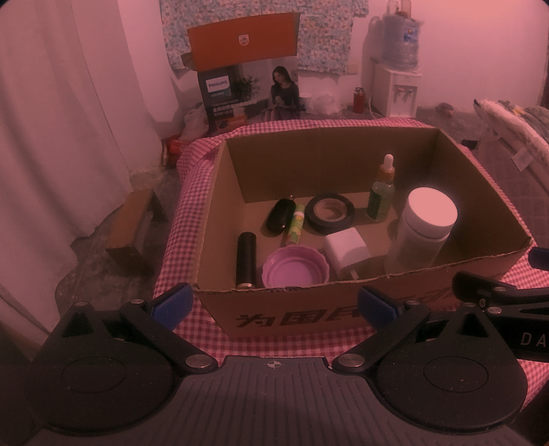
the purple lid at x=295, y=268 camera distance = 29.1 cm
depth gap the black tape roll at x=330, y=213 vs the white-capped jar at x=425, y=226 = 14.6 cm
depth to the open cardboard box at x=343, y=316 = 20.5 cm
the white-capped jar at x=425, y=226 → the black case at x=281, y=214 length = 18.9 cm
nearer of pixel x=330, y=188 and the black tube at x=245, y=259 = The black tube at x=245, y=259
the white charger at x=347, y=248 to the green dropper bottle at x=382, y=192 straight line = 8.7 cm
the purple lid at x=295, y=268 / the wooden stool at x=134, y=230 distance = 68.9 cm
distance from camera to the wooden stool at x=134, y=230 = 77.0 cm
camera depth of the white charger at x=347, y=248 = 27.4 cm
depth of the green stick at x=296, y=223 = 32.3 cm
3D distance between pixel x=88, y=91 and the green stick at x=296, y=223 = 125.9 cm
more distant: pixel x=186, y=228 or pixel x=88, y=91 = Pixel x=88, y=91
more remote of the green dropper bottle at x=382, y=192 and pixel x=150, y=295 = Pixel x=150, y=295
